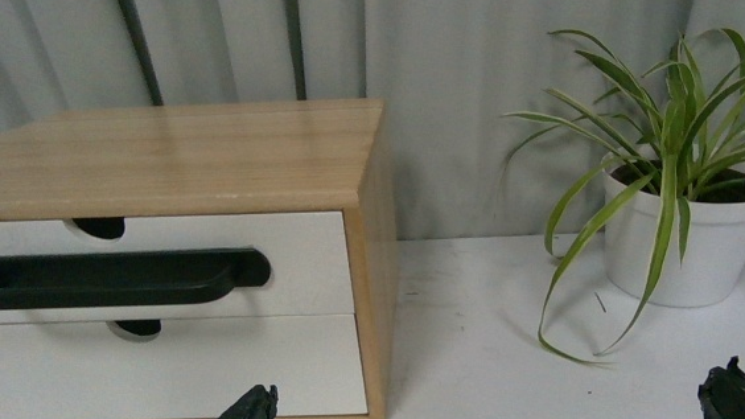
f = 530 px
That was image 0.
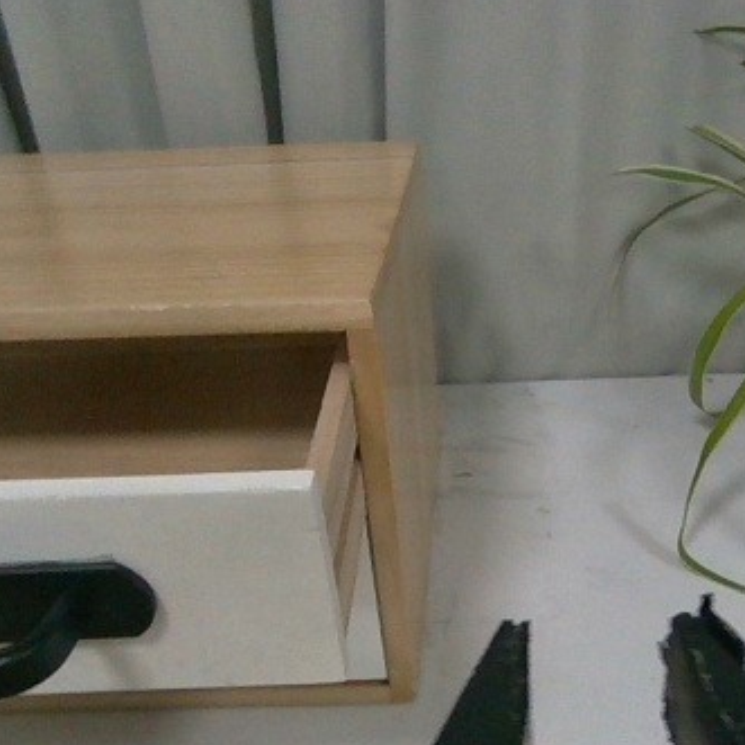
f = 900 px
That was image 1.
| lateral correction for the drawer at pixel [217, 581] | left |
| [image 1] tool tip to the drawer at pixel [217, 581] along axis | 13 cm |
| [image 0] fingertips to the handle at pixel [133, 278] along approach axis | 21 cm |
